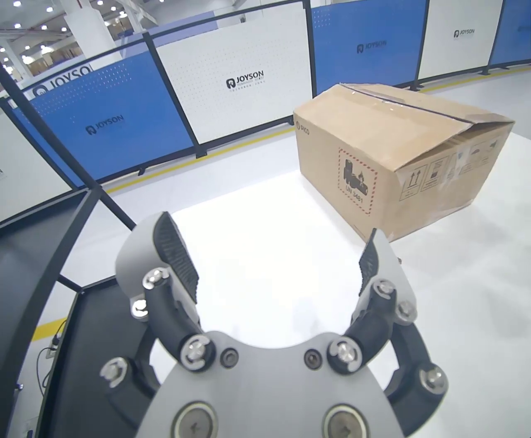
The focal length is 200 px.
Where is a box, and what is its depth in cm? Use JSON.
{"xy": [399, 166], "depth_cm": 22.8}
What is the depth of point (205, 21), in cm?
167.5
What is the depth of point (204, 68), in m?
1.874
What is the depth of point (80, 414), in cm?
44.1
